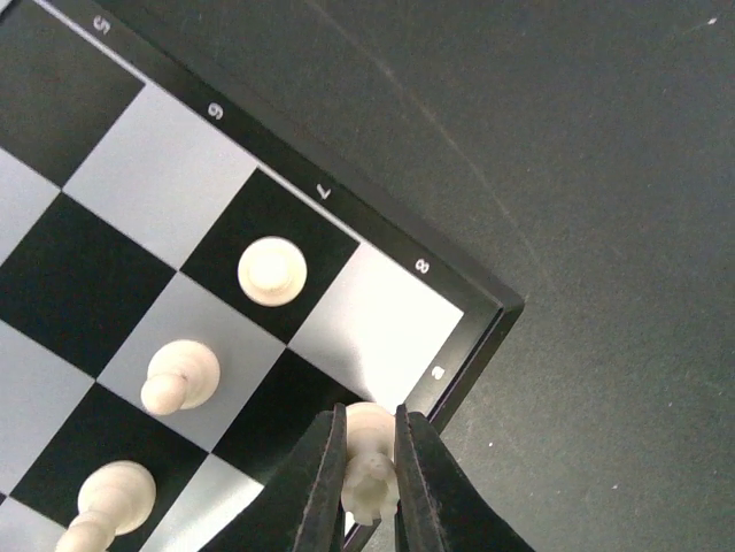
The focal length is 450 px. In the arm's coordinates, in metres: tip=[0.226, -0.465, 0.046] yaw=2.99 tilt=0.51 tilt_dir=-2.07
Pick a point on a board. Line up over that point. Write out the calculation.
Board: pixel (144, 175)
Spot straight below the gripper: (368, 427)
Offset right in the image ~ -0.051 m
Offset up in the image ~ 0.058 m
Image right, in the arm's axes = (cos(yaw), sin(yaw)) = (cos(2.99), sin(2.99)) = (-0.989, 0.151)
Image up, in the arm's axes = (-sin(yaw), cos(yaw)) = (-0.151, -0.989)
Move = offset right * image right + offset up * image up = -0.051 * (-0.989, 0.151) + 0.058 * (-0.151, -0.989) = (0.042, -0.065) m
Target = tip + move = (0.226, -0.465) + (0.042, -0.065) = (0.268, -0.530) m
Distance to move = sqrt(0.042**2 + (-0.065)**2) = 0.077 m
Already lined up (within 0.02 m)? 0.077 >= 0.02, so no
